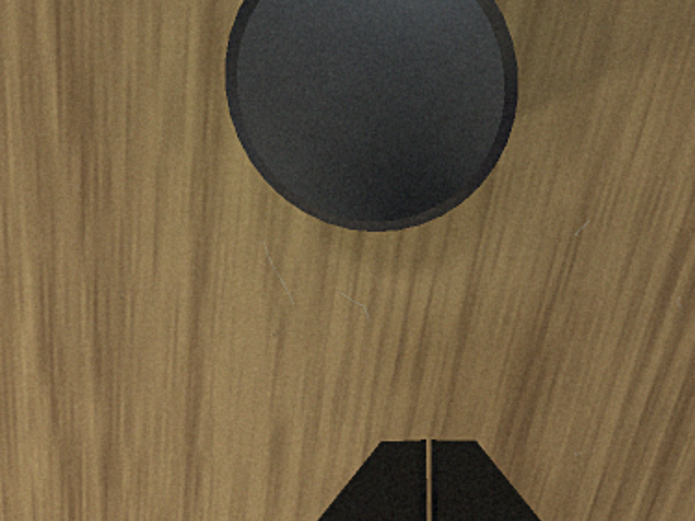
### From this vantage point, how far off is the can near (371, 78)?
[a] 26.1 centimeters [b] 8.9 centimeters [c] 44.7 centimeters [d] 15.2 centimeters
d

### distance camera the surface at (353, 292)
[a] 65.4 centimeters [b] 43.6 centimeters [c] 19.4 centimeters [d] 29.1 centimeters
d

### Distance of the surface at (518, 368) relative to the surface at (206, 25)?
[a] 29.8 centimeters [b] 20.6 centimeters [c] 14.3 centimeters
b

### How far is the surface at (530, 167) from where the picture was taken?
[a] 6.4 centimeters [b] 26.2 centimeters [c] 13.0 centimeters
b

